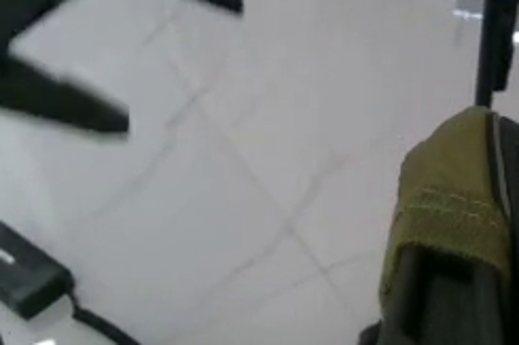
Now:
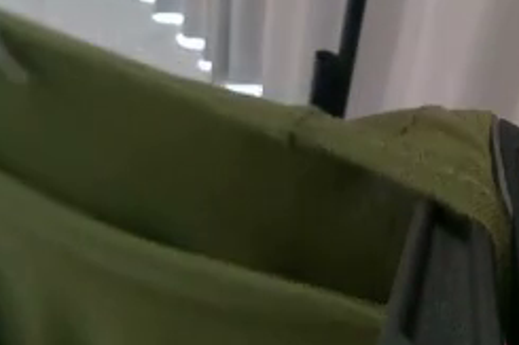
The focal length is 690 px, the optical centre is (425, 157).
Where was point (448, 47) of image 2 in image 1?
out of view
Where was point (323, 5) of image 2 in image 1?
out of view
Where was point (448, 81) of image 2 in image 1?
out of view
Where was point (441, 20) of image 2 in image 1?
out of view
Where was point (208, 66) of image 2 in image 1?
out of view
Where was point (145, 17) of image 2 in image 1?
out of view
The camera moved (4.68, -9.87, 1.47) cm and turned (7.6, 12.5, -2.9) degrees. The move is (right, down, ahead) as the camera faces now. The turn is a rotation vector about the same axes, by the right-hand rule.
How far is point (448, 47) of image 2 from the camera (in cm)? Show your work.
Match in image 1: out of view, so can't triangulate
Depth ≈ 157.4 cm
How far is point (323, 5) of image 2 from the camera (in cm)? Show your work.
Match in image 1: out of view, so can't triangulate
Depth ≈ 176.5 cm
